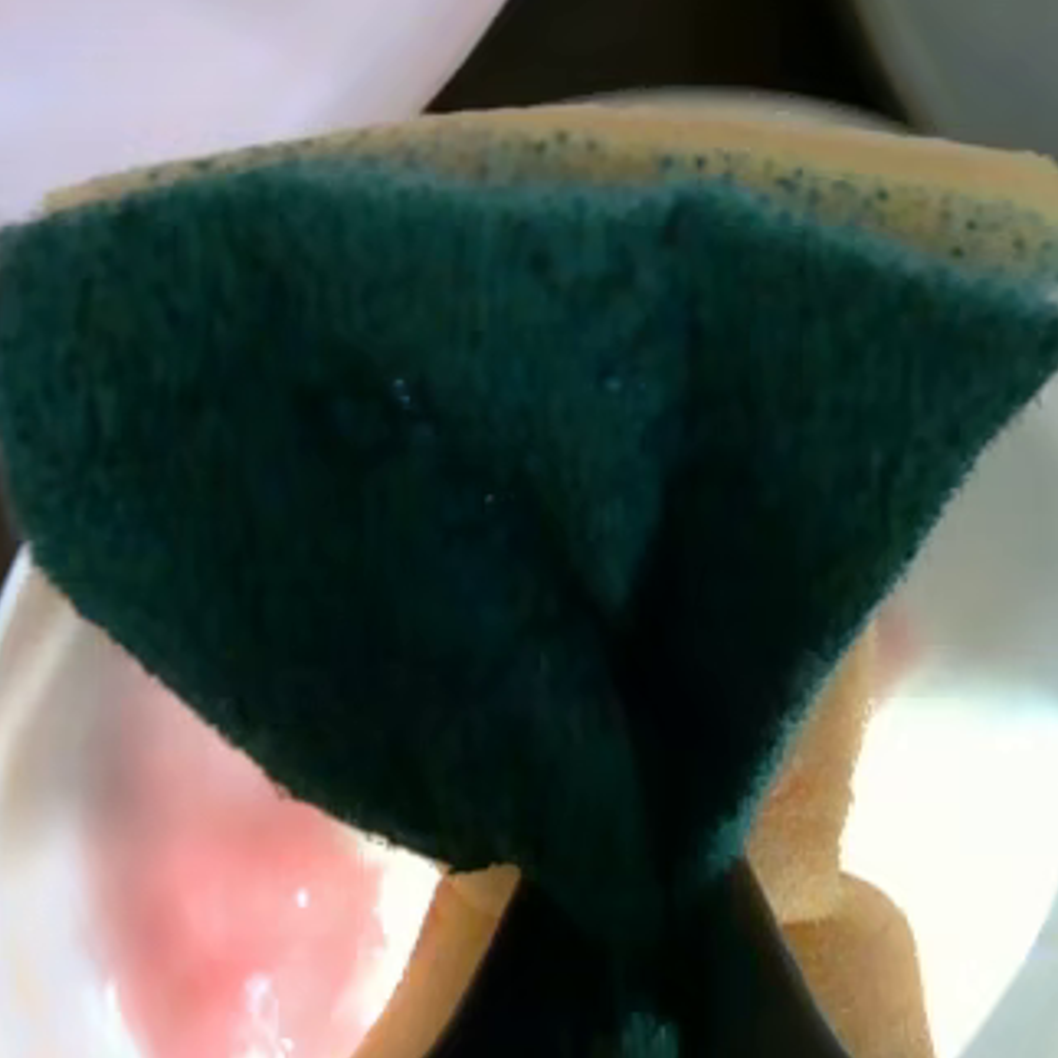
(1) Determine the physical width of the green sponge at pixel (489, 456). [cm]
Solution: 6.6 centimetres.
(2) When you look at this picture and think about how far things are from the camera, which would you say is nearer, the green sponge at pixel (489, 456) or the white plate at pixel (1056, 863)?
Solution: The green sponge.
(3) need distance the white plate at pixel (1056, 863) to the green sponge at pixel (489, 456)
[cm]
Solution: 15.2 centimetres.
